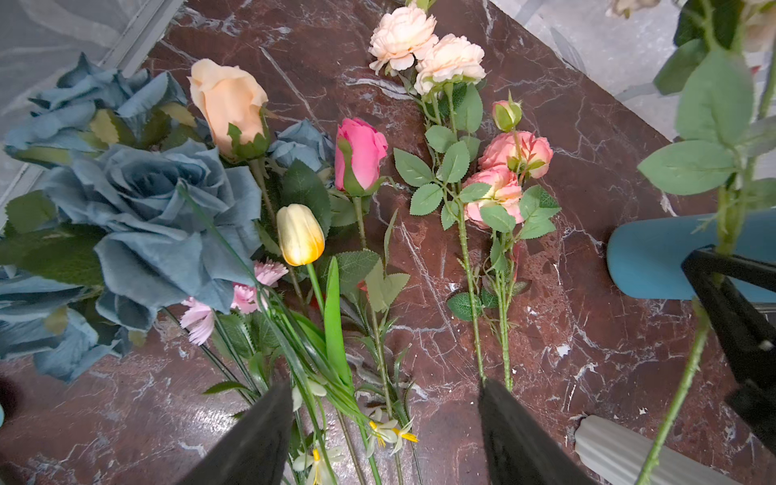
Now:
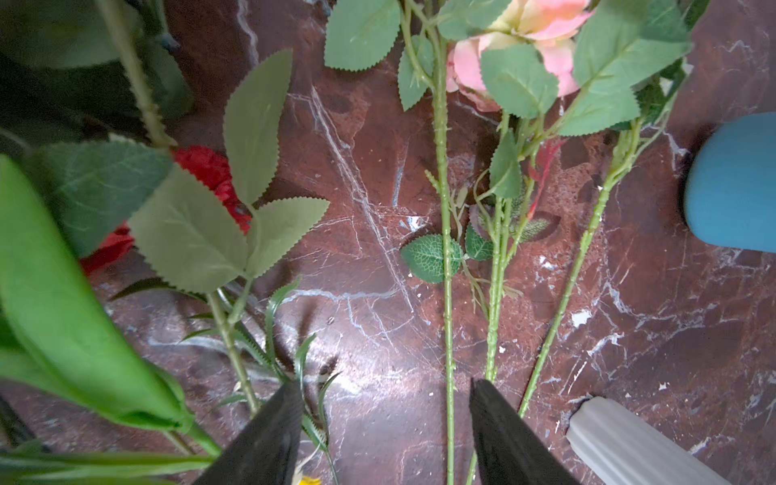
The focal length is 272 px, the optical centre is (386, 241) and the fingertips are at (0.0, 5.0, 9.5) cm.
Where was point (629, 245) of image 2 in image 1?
[583, 299]
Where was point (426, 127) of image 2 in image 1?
[455, 237]
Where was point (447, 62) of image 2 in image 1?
[464, 210]
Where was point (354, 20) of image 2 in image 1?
[423, 196]
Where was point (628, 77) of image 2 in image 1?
[544, 215]
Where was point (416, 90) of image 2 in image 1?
[450, 221]
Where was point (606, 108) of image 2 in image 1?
[540, 226]
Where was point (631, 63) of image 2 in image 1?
[542, 211]
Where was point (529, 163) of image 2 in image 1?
[509, 253]
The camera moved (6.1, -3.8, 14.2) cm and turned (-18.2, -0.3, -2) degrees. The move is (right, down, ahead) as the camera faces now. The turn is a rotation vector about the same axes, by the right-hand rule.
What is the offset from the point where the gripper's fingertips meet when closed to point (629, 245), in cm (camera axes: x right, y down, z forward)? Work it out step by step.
Match in image 1: (583, 299)
Lens distortion: small
Corrected for the turn = (583, 299) rotated by (18.2, 0.3, 2) degrees = (581, 218)
Shift in x = 581 - 629 = -48 px
Pixels from centre = 581 - 386 = 195 px
Depth = (focal length · move right - pixels from centre · move ahead) / shift = (272 · 6.1 - 195 · 14.2) / (-48) = (1659.2 - 2769) / (-48) = -1109.8 / (-48) = 23.1 cm
Right of the camera = (x - centre x) · depth / focal length = (629 - 386) · 23.1 / 272 = 20.6 cm
Down from the camera = (y - centre y) · depth / focal length = (245 - 241) · 23.1 / 272 = 0.3 cm
Offset = (right, down, depth) - fingertips = (20.6, 0.3, 23.1) - (0.0, 5.0, 9.5) = (20.6, -4.7, 13.6) cm
Between the fingers? no
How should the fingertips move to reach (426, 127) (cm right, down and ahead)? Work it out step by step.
Match in image 1: (455, 237)
Lens distortion: small
Corrected for the turn = (455, 237) rotated by (18.2, 0.3, 2) degrees = (462, 150)
Shift in x = 462 - 426 = 36 px
Pixels from centre = 462 - 386 = 76 px
Depth = (focal length · move right - pixels from centre · move ahead) / shift = (272 · 6.1 - 76 · 14.2) / 36 = (1659.2 - 1079.2) / 36 = 580 / 36 = 16.1 cm
Right of the camera ≈ 2.4 cm
Down from the camera ≈ -6.3 cm
Offset = (right, down, depth) - fingertips = (2.4, -6.3, 16.1) - (0.0, 5.0, 9.5) = (2.4, -11.3, 6.6) cm
Between the fingers? no
